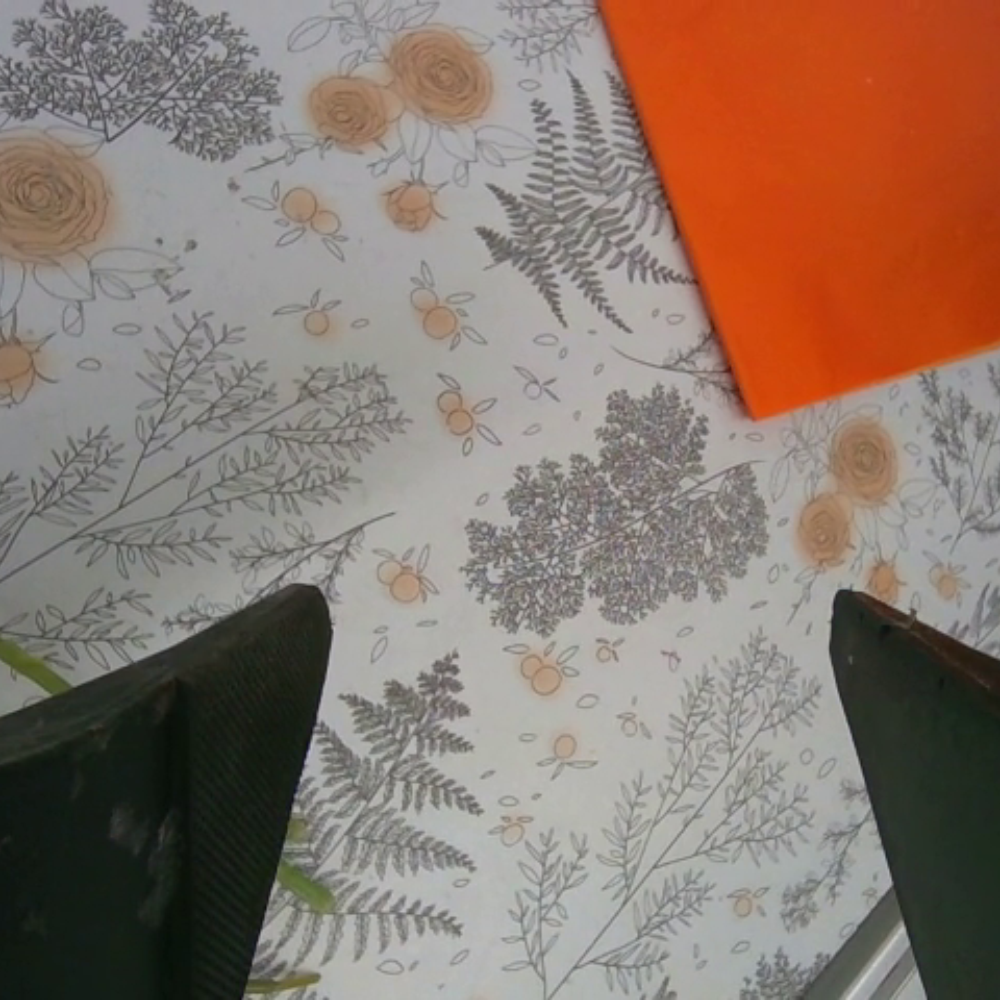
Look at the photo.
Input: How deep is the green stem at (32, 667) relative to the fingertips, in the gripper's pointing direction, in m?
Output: 0.026 metres
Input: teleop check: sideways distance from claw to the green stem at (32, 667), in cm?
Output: Left: 15.2 centimetres
